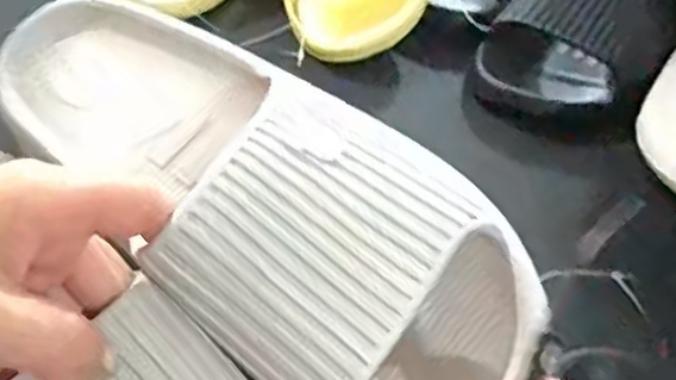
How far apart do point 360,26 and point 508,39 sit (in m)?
0.107

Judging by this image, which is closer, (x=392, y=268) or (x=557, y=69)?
(x=392, y=268)

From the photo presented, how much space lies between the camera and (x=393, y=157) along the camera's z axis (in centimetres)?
28.7

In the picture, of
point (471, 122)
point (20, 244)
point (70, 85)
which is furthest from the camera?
point (471, 122)

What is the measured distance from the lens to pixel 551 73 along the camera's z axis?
537 mm

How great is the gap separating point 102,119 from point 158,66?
0.036 meters

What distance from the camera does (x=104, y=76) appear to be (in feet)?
1.122

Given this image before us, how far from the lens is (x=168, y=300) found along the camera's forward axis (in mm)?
253

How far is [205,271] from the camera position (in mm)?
245

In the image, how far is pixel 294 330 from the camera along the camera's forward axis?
0.251 meters

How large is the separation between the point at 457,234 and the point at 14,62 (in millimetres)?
222

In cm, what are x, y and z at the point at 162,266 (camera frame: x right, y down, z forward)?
(-5.9, 2.5, 24.7)

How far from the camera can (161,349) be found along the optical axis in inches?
9.61

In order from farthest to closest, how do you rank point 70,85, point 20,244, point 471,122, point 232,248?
point 471,122 → point 70,85 → point 232,248 → point 20,244

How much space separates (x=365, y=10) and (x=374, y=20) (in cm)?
1.0

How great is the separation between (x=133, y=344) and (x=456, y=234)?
12.0 centimetres

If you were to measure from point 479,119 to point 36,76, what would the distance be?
0.297m

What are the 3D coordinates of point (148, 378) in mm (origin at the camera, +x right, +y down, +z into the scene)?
(-62, 61, 238)

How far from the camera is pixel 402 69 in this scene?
1.784 ft

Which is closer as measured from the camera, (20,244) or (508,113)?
(20,244)

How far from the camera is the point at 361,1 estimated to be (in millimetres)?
540

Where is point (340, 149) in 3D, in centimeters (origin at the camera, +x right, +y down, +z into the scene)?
(0.1, -1.5, 27.6)

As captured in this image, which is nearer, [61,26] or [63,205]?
[63,205]
